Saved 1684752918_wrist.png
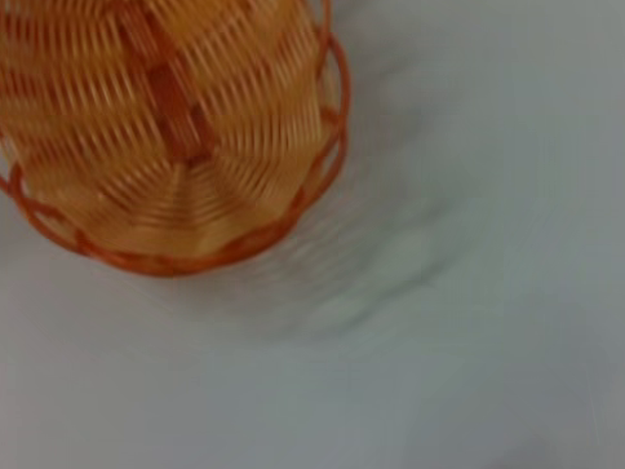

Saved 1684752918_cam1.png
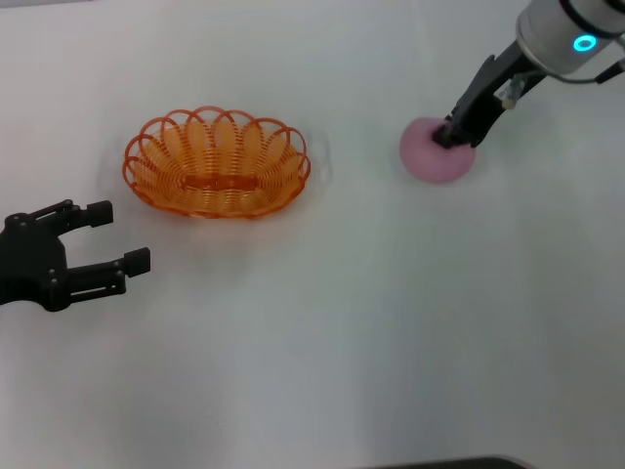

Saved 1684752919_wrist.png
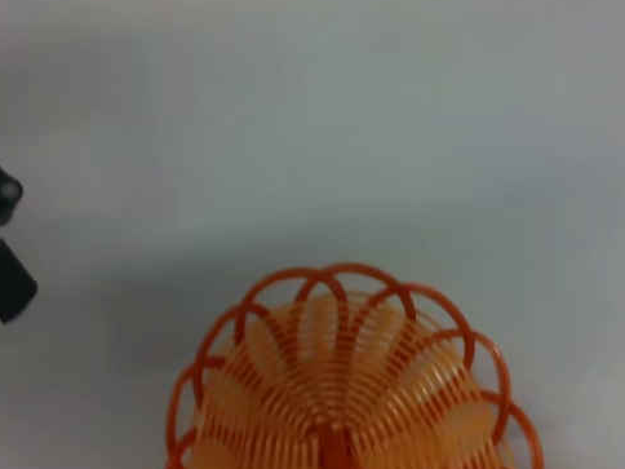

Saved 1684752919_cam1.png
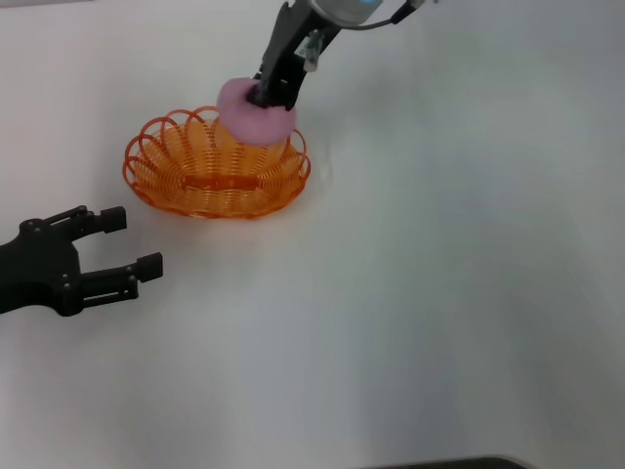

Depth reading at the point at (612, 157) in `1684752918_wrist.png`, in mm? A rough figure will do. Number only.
280
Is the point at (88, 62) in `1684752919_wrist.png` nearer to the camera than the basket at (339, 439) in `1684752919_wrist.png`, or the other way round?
basket at (339, 439) in `1684752919_wrist.png`
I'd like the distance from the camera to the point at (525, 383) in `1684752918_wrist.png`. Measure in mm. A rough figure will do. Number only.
252
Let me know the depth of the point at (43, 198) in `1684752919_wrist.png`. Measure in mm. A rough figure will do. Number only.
347
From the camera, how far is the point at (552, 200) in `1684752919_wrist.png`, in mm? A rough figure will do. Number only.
363
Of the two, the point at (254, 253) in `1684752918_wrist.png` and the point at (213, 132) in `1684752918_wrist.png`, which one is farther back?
point at (213, 132) in `1684752918_wrist.png`
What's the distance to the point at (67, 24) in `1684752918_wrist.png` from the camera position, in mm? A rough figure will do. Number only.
298
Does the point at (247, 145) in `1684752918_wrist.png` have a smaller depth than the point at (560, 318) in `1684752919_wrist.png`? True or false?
true
